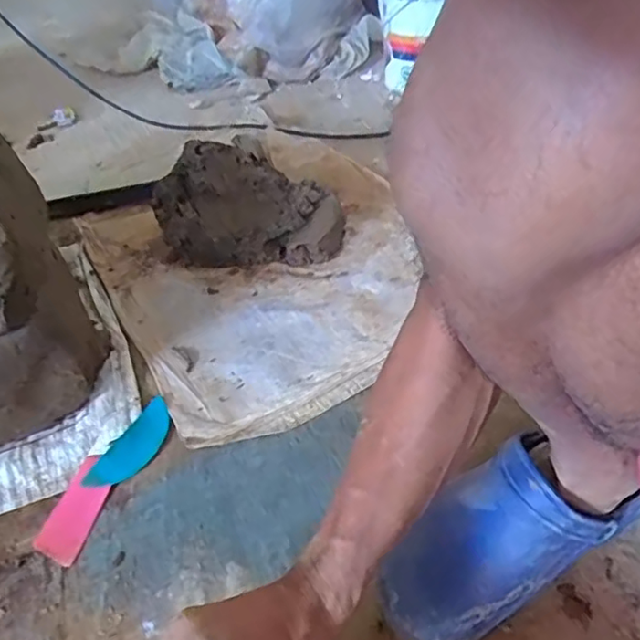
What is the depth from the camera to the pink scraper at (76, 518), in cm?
55.4
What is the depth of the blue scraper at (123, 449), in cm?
59.5
